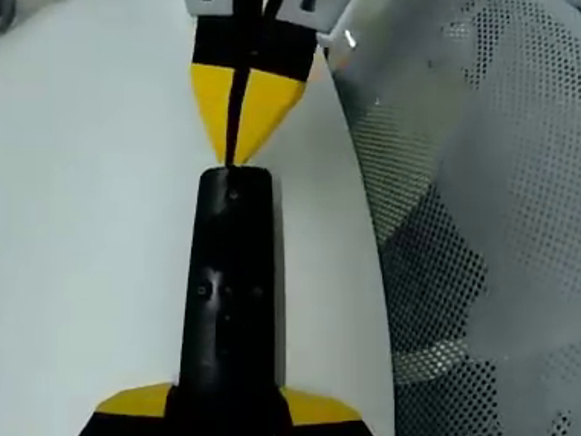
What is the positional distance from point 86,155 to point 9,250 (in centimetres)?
7.9

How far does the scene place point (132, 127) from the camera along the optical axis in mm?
193

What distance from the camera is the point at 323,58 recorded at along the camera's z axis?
258 mm

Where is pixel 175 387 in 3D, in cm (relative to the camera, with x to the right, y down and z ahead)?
(-3.8, 6.0, 9.7)

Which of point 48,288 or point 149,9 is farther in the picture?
point 149,9

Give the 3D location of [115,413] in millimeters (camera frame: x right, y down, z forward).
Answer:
(-46, 54, 67)

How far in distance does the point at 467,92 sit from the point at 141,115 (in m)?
0.21

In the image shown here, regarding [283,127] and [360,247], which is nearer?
[360,247]

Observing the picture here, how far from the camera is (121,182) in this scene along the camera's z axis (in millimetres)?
169

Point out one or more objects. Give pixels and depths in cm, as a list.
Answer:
- white table (0, 231): 13.8 cm
- black remote control (231, 306): 12.1 cm

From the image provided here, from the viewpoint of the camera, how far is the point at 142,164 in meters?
0.18

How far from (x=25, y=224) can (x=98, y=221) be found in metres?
0.05

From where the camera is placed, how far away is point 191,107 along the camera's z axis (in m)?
0.21

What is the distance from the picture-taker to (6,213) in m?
0.14

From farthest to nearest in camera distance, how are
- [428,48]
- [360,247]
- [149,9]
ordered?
[149,9]
[428,48]
[360,247]

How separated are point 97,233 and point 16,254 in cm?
5.5

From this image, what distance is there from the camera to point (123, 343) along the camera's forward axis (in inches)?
4.93

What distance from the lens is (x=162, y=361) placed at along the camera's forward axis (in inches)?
4.92
